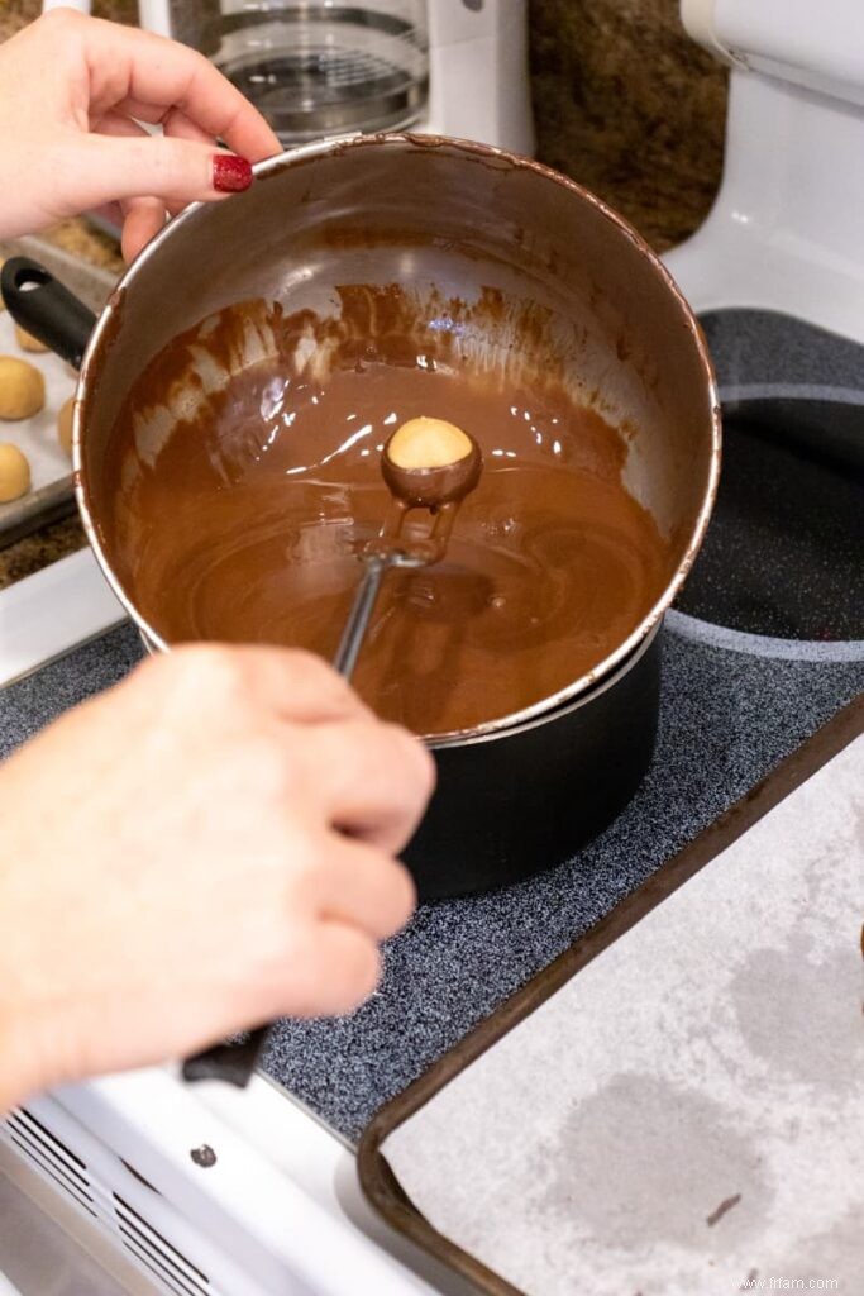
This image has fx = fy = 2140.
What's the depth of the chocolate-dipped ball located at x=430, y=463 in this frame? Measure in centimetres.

66 centimetres.

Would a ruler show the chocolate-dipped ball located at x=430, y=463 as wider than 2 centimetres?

Yes.

